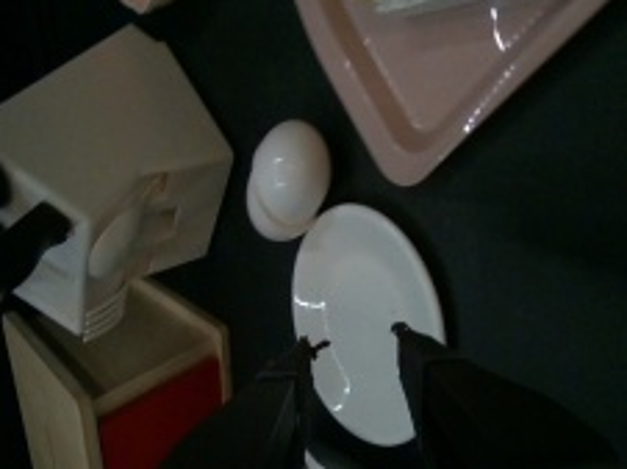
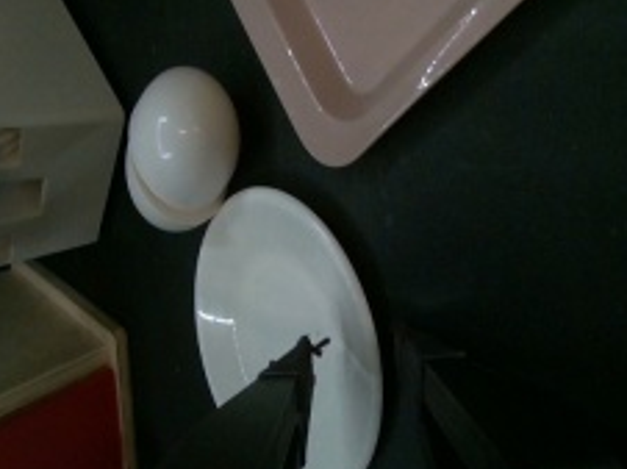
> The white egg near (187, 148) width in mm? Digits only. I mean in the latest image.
39
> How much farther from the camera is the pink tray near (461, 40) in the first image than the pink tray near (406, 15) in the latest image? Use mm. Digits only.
51
